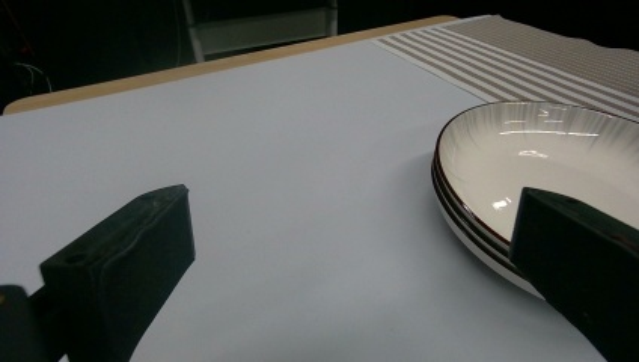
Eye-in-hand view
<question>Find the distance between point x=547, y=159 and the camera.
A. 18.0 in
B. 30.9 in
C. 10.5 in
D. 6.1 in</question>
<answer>C</answer>
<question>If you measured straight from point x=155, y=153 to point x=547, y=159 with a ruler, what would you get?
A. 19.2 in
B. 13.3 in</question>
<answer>B</answer>
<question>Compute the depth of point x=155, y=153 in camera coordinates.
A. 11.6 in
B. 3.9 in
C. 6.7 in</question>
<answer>A</answer>
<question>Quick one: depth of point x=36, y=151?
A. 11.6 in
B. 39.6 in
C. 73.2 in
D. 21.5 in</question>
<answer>A</answer>
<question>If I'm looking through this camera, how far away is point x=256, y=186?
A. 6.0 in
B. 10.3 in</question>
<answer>B</answer>
